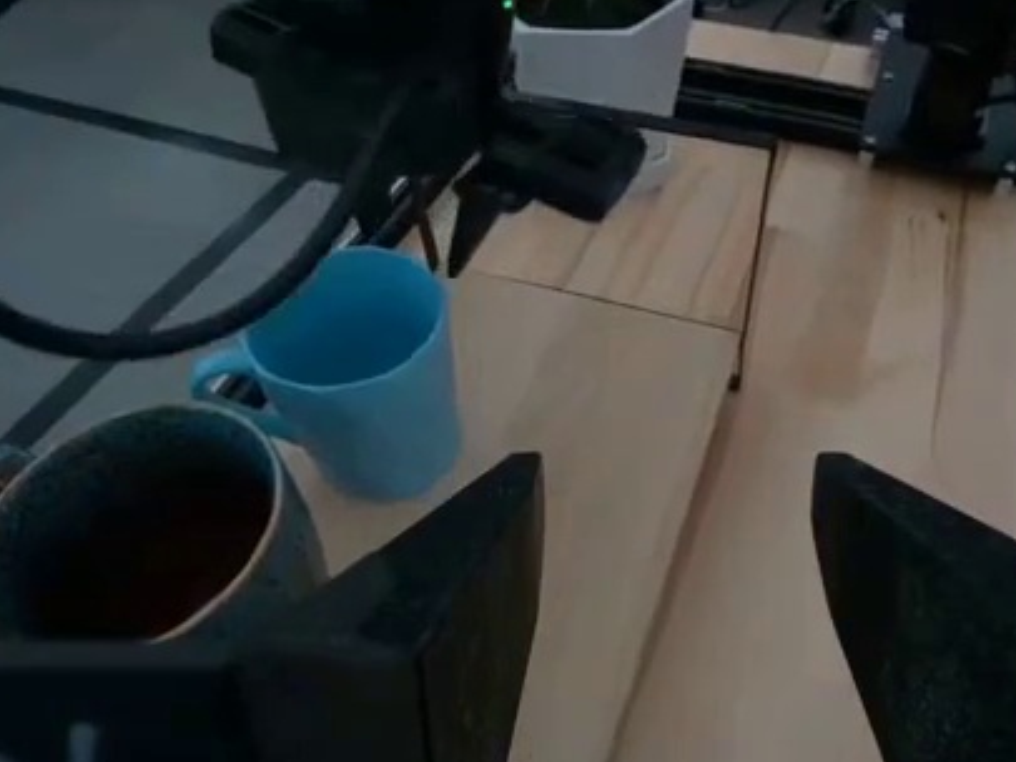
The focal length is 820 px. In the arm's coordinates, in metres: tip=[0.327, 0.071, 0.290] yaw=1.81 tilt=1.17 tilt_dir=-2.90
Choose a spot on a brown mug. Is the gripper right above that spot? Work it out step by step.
Brown mug: pixel (139, 522)
Spot straight below the gripper: below the picture
Error right in the picture: about -0.193 m
Error up in the picture: about 0.114 m
Picture right, in the arm's axes = (cos(yaw), sin(yaw)) = (cos(1.81), sin(1.81)) = (-0.237, 0.972)
Picture up, in the arm's axes = (-sin(yaw), cos(yaw)) = (-0.972, -0.237)
Move = error right * picture right + error up * picture up = -0.193 * (-0.237, 0.972) + 0.114 * (-0.972, -0.237) = (-0.065, -0.215) m
Goal = tip + move = (0.327, 0.071) + (-0.065, -0.215) = (0.262, -0.144) m
Length of the move = sqrt((-0.065)^2 + (-0.215)^2) = 0.225 m
Lined up (within 0.02 m)? 0.225 >= 0.02, so no
